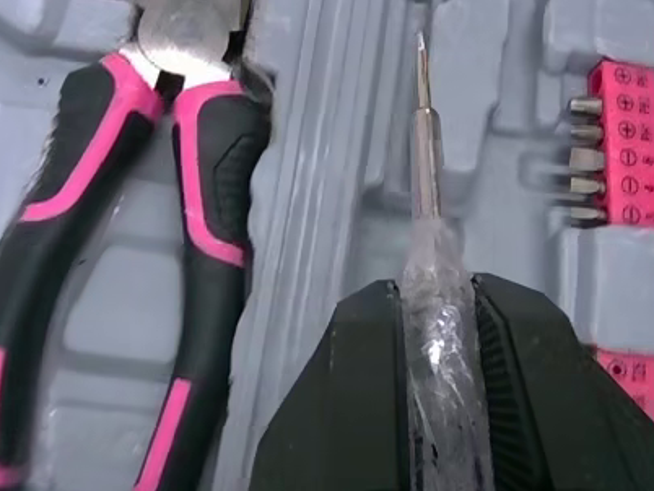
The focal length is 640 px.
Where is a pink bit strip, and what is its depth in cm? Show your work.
Location: (134, 96)
Edge pixels: (66, 212), (138, 74)
Size in pixels = √((138 − 66)² + (212 − 74)²) = 156 px
Actual size ≈ 3.6 cm
Distance from the camera = focal length × actual size / size in pixels = 640 × 3.6 / 156 = 14.8 cm
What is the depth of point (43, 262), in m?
0.139
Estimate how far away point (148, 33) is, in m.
0.155
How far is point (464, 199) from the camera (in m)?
0.158
